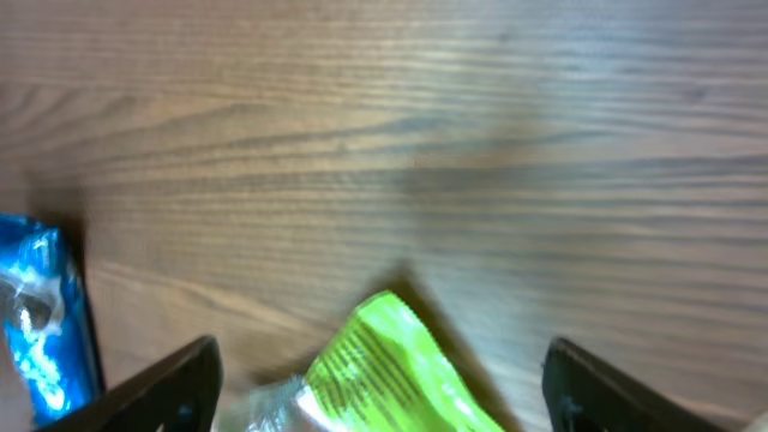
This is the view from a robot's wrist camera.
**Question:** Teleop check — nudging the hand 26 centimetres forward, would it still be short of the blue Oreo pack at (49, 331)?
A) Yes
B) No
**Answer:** B

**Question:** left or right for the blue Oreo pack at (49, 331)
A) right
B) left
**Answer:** B

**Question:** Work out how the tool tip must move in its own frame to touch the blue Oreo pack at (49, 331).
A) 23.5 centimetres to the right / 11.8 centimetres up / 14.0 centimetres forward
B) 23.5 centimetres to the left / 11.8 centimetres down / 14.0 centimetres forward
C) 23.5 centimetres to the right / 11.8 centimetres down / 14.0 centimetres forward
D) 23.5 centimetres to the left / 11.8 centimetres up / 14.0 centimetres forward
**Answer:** B

